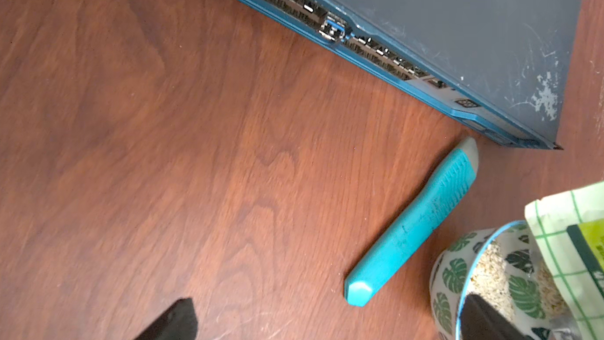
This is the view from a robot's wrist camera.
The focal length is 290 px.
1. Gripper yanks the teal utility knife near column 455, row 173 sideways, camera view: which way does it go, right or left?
left
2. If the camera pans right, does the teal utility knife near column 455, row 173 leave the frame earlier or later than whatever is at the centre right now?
later
